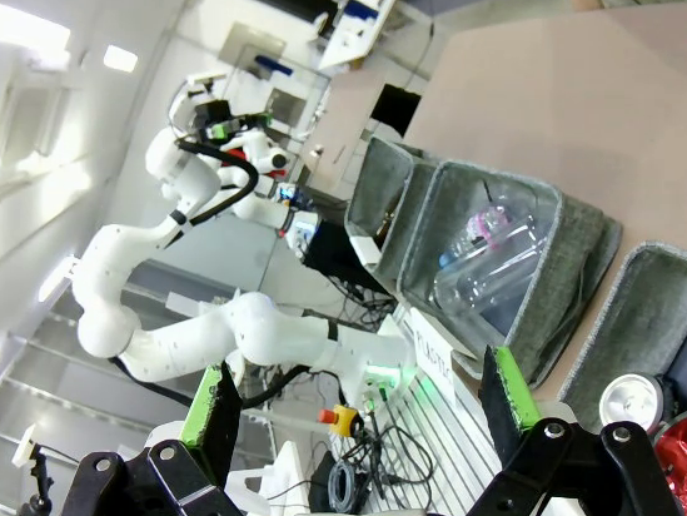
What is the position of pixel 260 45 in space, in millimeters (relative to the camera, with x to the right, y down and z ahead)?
(-948, -2432, 4798)

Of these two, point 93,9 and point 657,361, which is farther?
point 93,9

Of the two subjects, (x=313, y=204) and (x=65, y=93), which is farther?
(x=65, y=93)

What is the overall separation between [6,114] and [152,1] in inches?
89.81

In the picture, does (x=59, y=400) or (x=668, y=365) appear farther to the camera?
(x=59, y=400)

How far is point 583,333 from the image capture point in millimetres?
453

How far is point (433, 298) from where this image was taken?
697mm

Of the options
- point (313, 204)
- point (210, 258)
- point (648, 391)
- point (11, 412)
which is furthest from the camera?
point (210, 258)

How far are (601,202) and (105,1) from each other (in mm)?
4112

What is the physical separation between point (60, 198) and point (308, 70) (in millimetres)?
3045

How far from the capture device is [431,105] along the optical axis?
1.034 m

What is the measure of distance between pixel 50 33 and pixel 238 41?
2.523 meters

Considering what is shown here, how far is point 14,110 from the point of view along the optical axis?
8.279 ft

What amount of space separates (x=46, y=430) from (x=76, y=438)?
0.276 m

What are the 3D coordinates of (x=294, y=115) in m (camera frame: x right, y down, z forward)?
(-0.568, -1.651, 5.118)

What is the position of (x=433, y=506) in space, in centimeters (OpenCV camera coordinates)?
(16.8, 46.4, 75.5)

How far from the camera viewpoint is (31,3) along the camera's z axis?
2180mm

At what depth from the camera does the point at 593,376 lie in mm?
357

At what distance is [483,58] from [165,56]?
15.918ft

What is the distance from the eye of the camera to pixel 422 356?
647 millimetres

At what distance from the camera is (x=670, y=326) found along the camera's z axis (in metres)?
0.333

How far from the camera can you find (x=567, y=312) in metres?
0.458

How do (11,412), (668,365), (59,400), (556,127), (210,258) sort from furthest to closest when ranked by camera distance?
(210,258) → (59,400) → (11,412) → (556,127) → (668,365)
